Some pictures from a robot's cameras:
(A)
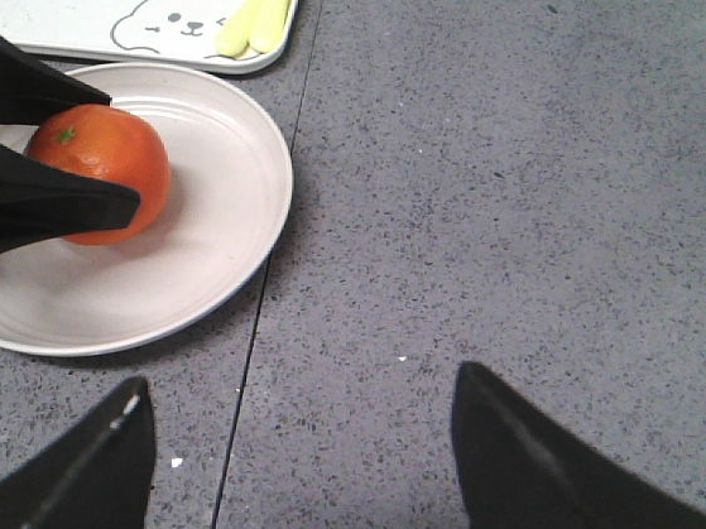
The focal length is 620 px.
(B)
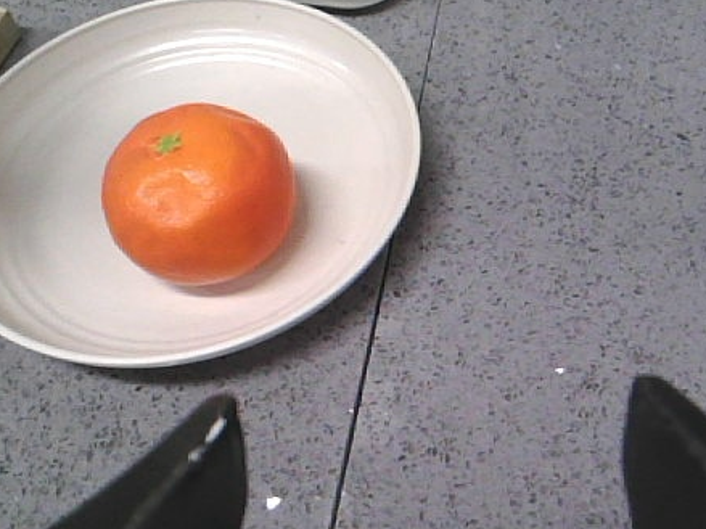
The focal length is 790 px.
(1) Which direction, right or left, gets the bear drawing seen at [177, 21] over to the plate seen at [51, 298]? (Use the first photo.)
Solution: left
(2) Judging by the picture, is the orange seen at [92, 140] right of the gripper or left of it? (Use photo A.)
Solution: left
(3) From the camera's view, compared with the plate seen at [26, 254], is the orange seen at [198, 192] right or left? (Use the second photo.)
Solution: right
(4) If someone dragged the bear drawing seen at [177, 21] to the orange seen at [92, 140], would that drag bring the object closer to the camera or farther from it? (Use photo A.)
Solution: closer
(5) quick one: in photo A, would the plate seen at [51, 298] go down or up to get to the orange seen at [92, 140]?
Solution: up
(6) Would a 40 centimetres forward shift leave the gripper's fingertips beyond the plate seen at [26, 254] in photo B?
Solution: Yep.
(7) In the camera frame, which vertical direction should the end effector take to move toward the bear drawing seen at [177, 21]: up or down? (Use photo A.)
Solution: up
